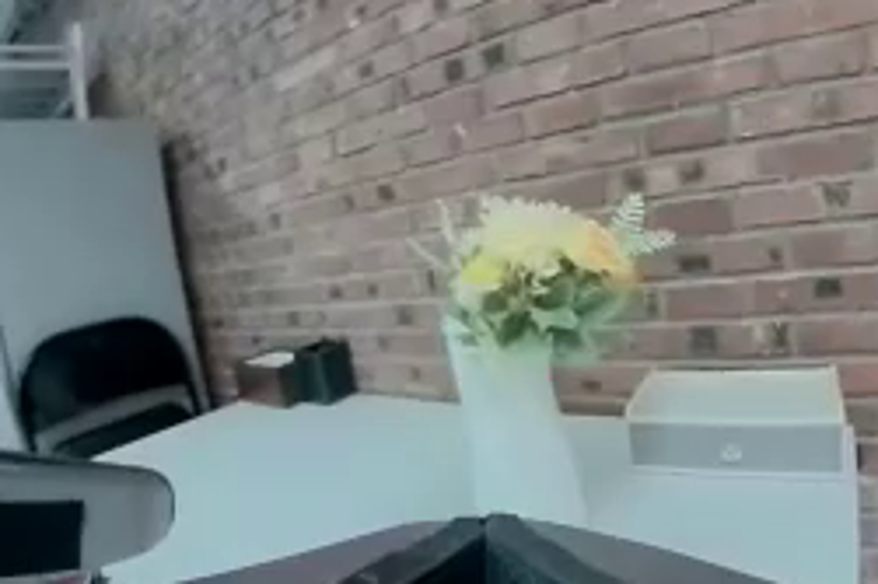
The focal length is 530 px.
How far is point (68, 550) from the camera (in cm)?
11.0
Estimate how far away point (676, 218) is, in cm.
69.2
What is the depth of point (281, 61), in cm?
106.8
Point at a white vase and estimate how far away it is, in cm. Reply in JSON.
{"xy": [519, 445], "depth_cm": 39.5}
